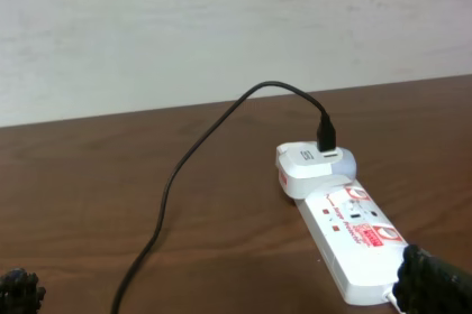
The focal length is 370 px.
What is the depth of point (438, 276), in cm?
7.8
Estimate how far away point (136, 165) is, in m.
0.465
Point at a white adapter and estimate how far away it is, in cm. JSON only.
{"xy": [357, 238], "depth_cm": 28.8}
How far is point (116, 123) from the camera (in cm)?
57.9
